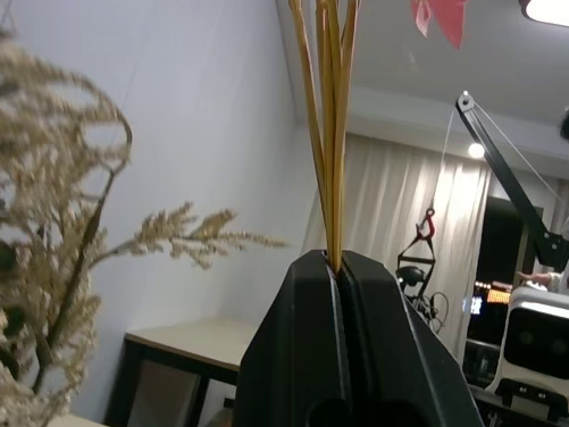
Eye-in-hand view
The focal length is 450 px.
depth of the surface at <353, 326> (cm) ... 6.8
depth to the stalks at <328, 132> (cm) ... 9.0
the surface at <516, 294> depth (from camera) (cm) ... 23.2
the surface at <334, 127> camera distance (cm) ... 8.9
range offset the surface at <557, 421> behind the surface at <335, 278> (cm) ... 12.4
